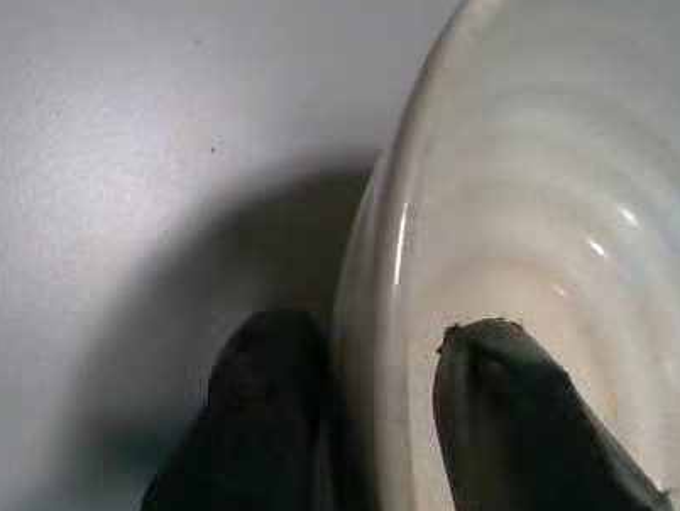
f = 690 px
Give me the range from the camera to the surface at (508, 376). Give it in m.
Roughly 0.079 m from the viewpoint.

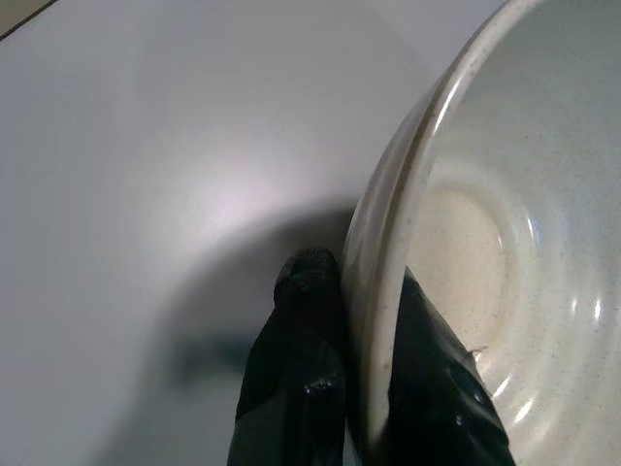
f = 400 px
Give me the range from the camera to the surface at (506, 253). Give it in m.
Roughly 0.150 m from the viewpoint.

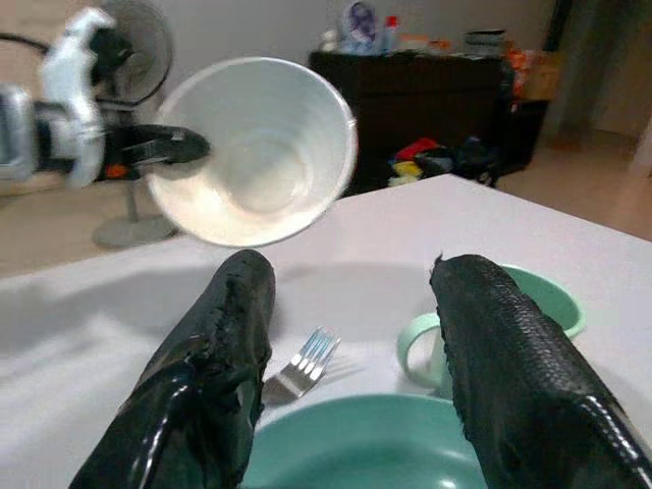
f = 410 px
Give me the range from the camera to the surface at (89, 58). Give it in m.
Roughly 0.288 m from the viewpoint.

